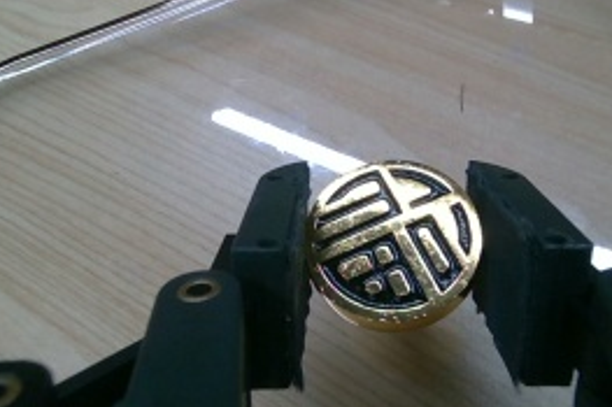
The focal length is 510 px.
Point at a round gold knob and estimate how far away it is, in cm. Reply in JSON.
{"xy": [394, 229], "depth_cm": 8.9}
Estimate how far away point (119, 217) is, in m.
0.146
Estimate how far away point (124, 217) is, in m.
0.146
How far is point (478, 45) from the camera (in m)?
0.173
